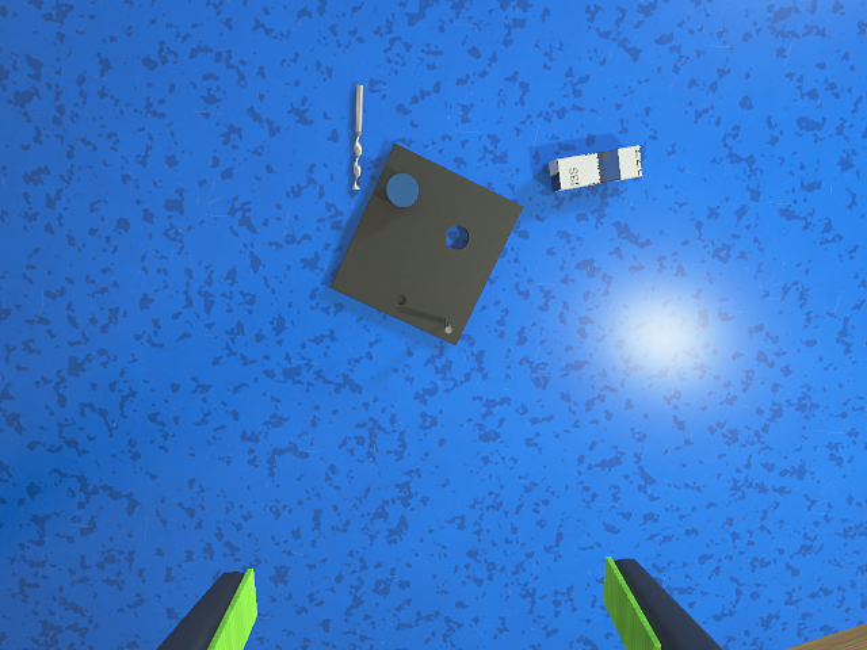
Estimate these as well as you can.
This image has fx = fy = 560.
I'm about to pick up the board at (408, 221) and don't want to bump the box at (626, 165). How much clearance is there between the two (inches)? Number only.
1
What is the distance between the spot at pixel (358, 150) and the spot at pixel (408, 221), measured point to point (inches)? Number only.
2
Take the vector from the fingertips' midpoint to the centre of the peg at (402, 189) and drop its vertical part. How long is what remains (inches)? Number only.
5
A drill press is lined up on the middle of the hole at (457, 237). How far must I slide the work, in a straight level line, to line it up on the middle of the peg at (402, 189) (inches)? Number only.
2
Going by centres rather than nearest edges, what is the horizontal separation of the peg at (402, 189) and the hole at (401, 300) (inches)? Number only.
3
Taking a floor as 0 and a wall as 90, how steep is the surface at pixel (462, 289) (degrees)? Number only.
0
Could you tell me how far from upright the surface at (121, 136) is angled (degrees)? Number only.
90
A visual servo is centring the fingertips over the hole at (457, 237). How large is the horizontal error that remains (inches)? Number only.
3
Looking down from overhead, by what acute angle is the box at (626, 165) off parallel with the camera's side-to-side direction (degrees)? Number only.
10
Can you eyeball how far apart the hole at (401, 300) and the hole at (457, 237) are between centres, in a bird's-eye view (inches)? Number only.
2
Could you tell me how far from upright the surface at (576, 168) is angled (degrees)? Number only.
90
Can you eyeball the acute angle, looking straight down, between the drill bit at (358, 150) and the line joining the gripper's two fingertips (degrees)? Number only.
85
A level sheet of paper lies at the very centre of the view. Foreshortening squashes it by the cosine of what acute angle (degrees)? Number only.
10
